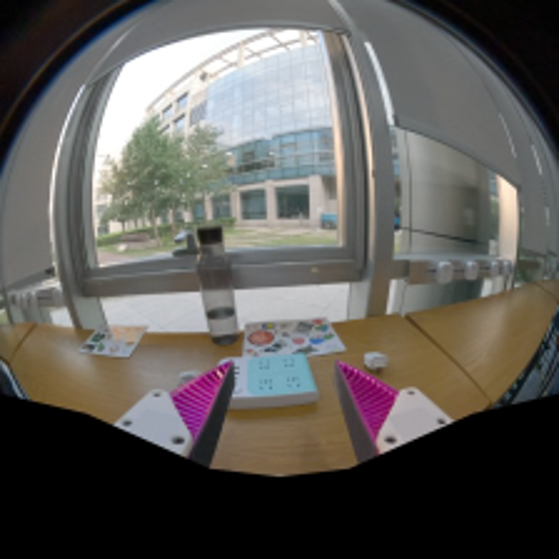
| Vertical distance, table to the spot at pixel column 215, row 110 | 0.60 m |
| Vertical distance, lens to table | 0.28 m |
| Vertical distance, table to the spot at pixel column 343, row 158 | 0.42 m |
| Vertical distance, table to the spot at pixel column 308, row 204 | 0.29 m |
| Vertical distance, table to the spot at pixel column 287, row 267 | 0.13 m |
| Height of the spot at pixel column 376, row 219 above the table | 0.25 m |
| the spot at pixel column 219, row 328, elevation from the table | 0.04 m |
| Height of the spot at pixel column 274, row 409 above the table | 0.00 m |
